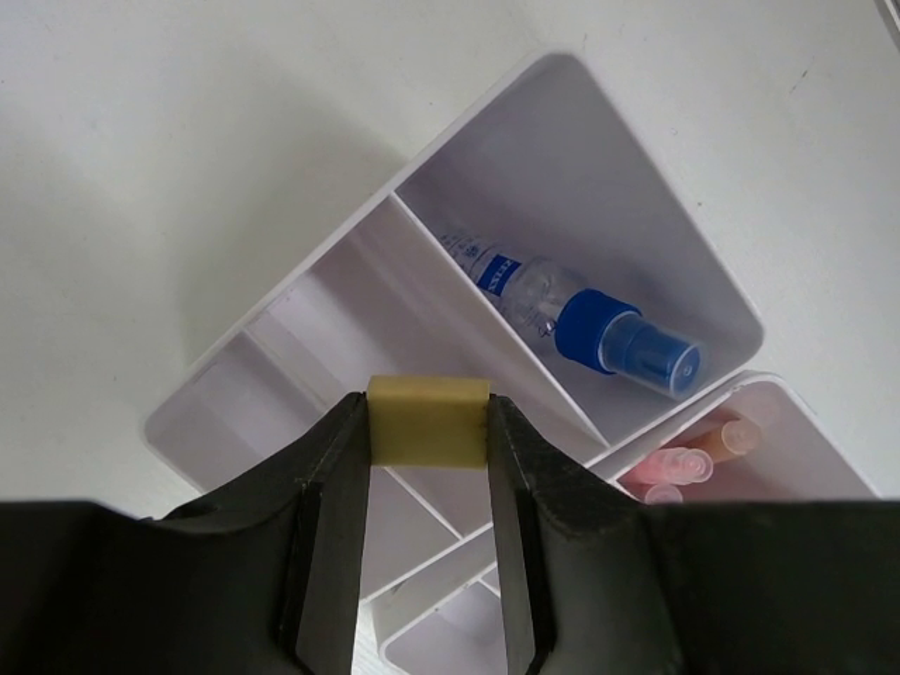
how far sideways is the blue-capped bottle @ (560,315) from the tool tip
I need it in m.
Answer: 0.039 meters to the right, approximately.
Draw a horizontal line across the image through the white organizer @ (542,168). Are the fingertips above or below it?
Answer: The fingertips appear below the white organizer @ (542,168) in the image.
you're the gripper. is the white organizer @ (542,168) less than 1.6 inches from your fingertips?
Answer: no
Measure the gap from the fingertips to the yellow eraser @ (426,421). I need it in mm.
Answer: Distance is 7 millimeters.
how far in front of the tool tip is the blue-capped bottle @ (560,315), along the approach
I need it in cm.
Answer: 3.2 centimeters forward.
